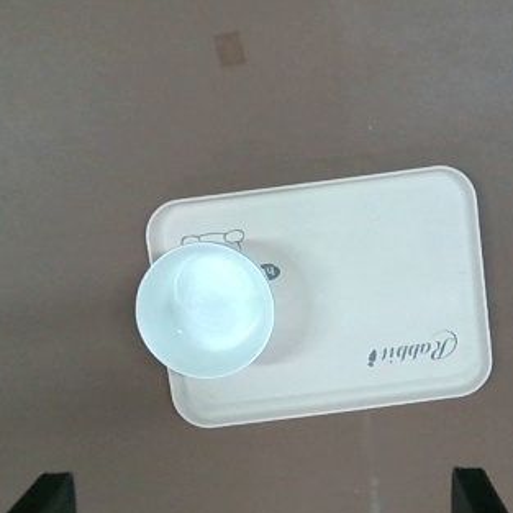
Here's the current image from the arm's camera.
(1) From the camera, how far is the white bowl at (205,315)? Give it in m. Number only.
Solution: 0.584
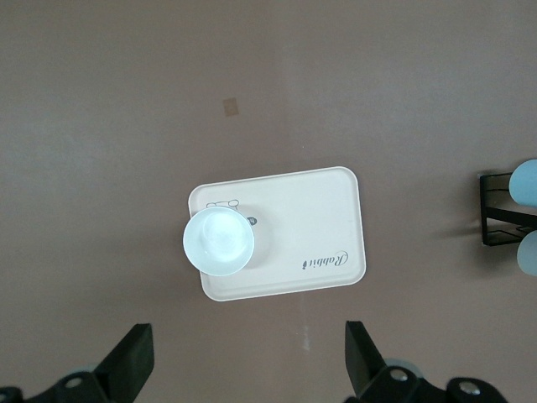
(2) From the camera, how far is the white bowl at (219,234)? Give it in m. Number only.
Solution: 0.581
